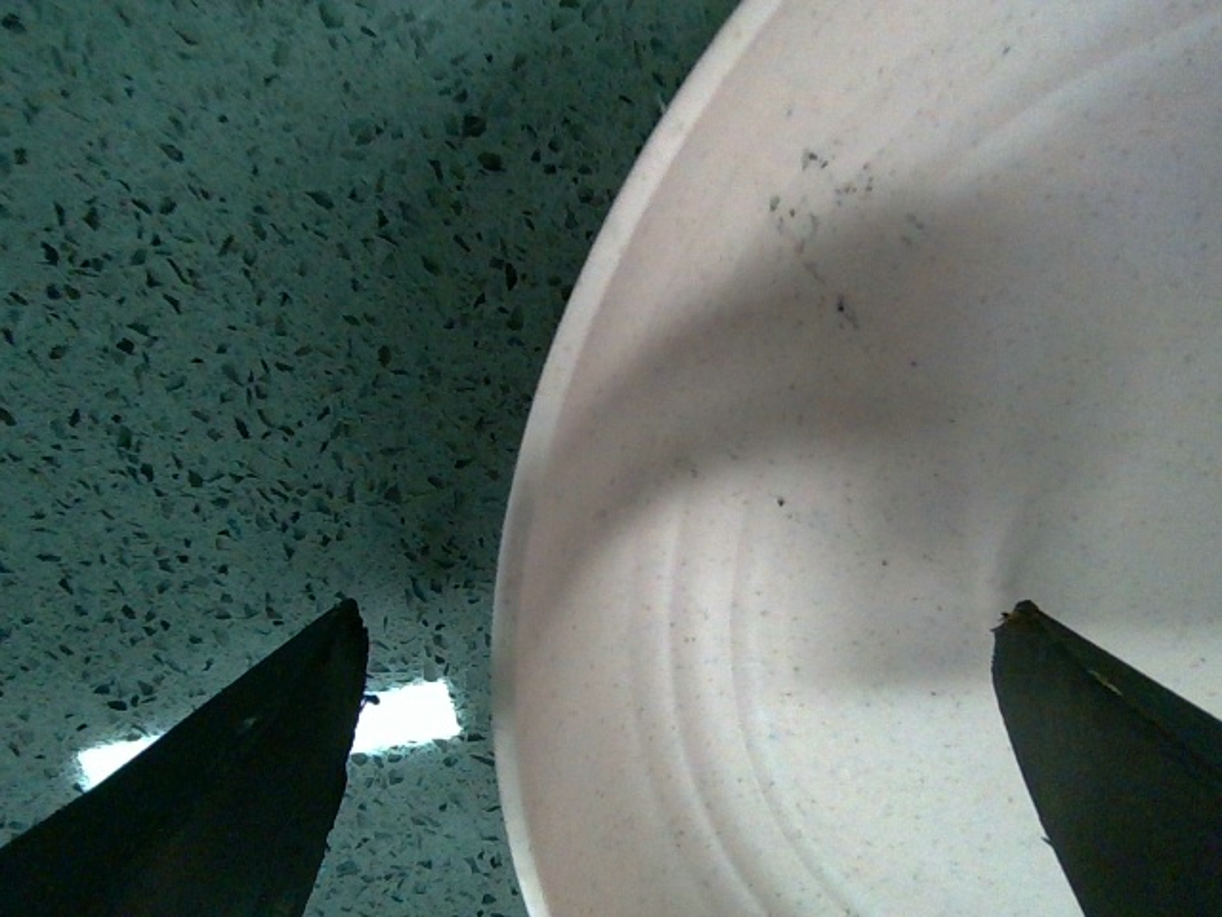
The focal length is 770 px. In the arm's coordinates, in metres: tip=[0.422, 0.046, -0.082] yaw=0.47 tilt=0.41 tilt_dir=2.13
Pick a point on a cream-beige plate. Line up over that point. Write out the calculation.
Cream-beige plate: pixel (881, 386)
Going straight down, the gripper lands at: (675, 621)
Gap right in the picture ≈ 0.027 m
Gap up in the picture ≈ 0.033 m
Picture right, in the arm's axes = (cos(yaw), sin(yaw)) = (cos(0.47), sin(0.47)) = (0.892, 0.453)
Picture up, in the arm's axes = (-sin(yaw), cos(yaw)) = (-0.453, 0.892)
Move = gap right · picture right + gap up · picture up = 0.027 · (0.892, 0.453) + 0.033 · (-0.453, 0.892) = (0.009, 0.042) m
New position = tip + move = (0.422, 0.046) + (0.009, 0.042) = (0.431, 0.088) m
Length of the move = √(0.009² + 0.042²) = 0.043 m
Already lined up (within 0.02 m)? 0.043 ≥ 0.02, so no
